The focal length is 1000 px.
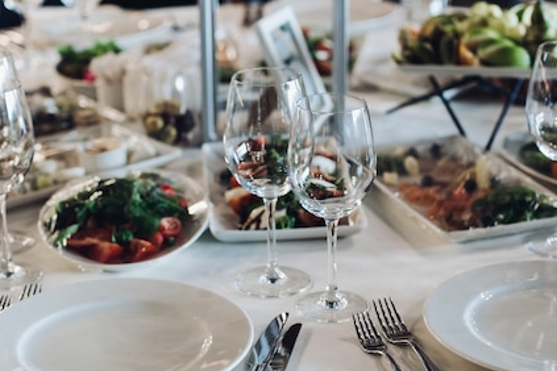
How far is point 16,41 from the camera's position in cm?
283

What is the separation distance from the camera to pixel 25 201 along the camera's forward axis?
171 centimetres

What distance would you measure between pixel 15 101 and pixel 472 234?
0.69 metres

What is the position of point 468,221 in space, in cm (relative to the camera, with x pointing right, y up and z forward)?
(29, -6, 156)

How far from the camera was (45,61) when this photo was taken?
265 cm

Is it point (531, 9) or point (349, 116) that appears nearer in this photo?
point (349, 116)

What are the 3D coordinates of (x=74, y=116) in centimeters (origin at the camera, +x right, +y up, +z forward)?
(-43, 14, 208)

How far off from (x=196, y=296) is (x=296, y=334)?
0.48 feet

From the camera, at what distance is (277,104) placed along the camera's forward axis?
1308 millimetres

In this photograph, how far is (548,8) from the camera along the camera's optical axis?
2.14 m

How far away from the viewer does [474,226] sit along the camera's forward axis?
1550 mm

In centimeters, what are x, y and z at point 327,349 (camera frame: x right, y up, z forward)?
(6, -20, 122)

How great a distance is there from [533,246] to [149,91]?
0.89 metres

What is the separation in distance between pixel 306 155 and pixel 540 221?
489 mm

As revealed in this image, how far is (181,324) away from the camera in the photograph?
4.09 feet

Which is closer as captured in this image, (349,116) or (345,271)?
(349,116)

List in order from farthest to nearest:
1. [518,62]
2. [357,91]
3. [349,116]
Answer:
[357,91]
[518,62]
[349,116]

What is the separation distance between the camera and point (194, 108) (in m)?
2.05

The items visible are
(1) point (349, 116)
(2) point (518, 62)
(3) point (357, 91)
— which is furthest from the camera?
(3) point (357, 91)

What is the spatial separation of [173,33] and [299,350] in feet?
5.70

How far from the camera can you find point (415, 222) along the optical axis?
1.59 metres

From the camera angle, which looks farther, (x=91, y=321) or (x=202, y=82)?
(x=202, y=82)

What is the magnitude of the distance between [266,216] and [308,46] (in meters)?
1.02
